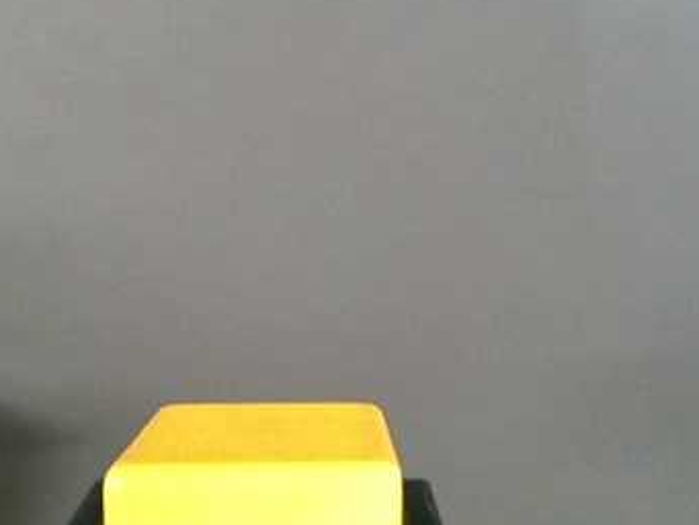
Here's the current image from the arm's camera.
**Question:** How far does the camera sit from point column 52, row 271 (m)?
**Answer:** 0.517 m

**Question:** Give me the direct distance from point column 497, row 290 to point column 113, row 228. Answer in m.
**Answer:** 0.257 m

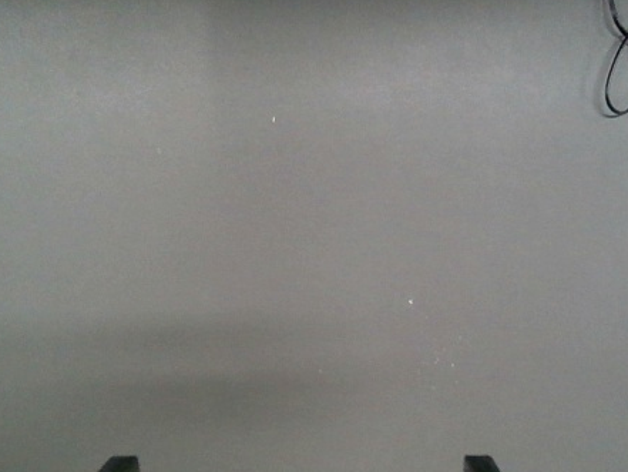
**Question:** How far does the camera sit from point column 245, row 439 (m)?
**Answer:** 0.618 m

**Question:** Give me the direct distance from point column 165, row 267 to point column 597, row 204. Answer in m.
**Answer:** 0.456 m

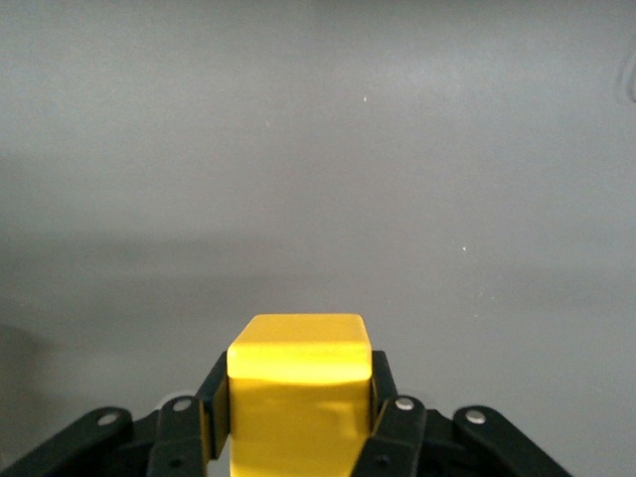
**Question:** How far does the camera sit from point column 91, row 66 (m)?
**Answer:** 0.460 m

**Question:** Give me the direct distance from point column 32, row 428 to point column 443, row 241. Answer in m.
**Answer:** 0.697 m

